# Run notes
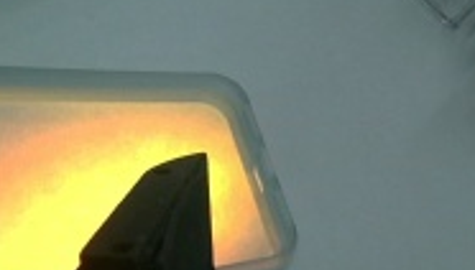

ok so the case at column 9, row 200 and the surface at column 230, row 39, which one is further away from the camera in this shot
The surface at column 230, row 39
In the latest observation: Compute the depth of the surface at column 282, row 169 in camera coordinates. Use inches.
8.0 inches
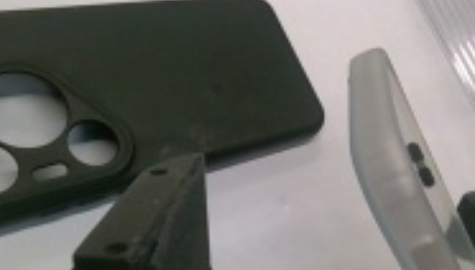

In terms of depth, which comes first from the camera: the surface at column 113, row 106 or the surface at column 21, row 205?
The surface at column 21, row 205
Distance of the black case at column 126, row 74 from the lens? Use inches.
9.0 inches
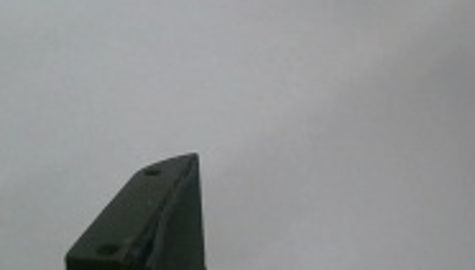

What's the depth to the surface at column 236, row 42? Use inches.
9.0 inches
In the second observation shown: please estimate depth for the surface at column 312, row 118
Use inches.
10.3 inches
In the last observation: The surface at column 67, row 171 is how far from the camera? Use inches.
6.9 inches
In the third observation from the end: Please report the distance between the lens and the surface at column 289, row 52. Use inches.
9.3 inches
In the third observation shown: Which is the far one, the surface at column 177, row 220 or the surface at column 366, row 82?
The surface at column 366, row 82
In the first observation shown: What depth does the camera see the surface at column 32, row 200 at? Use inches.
6.4 inches
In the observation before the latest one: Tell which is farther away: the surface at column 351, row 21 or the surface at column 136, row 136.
The surface at column 351, row 21
